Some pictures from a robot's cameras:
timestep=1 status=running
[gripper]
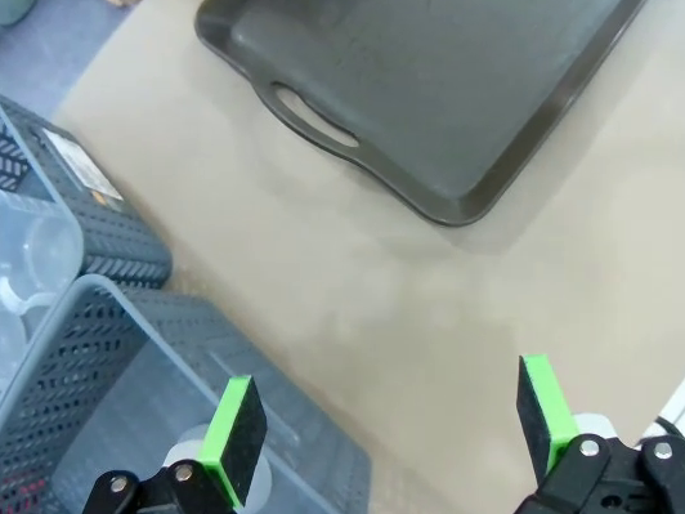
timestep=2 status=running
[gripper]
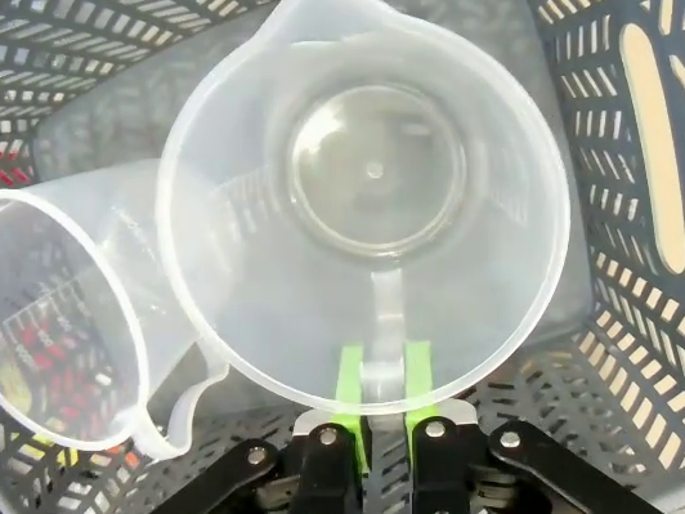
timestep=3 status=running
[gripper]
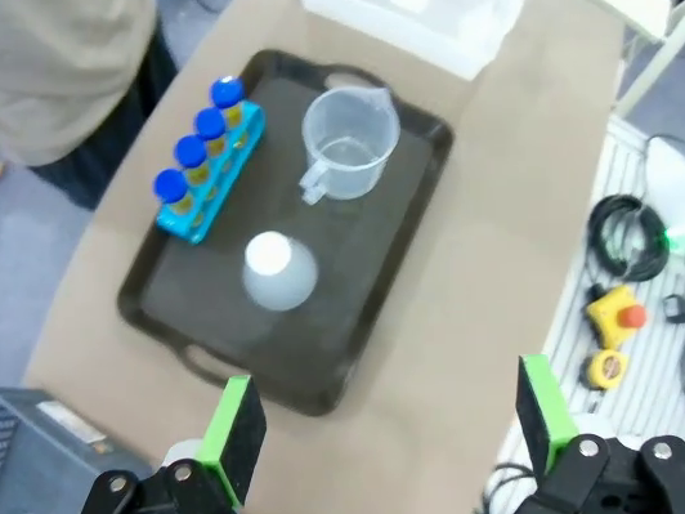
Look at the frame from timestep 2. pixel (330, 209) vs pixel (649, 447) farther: Pixel (330, 209).
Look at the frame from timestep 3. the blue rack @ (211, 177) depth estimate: 0.506 m.
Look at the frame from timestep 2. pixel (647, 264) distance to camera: 0.156 m.
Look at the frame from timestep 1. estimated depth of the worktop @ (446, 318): 0.331 m.
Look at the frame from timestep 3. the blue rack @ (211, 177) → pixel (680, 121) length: 2.085 m.
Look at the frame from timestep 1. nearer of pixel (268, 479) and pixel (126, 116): Pixel (268, 479).
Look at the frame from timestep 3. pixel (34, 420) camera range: 0.397 m.
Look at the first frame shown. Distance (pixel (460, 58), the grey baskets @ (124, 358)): 0.359 m.
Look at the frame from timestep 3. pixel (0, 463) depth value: 0.467 m.
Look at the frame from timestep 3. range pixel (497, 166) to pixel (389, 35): 0.234 m.
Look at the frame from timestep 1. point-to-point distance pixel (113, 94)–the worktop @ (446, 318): 0.357 m.
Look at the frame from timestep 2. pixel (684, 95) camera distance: 0.101 m.
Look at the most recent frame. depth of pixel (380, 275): 0.552 m.
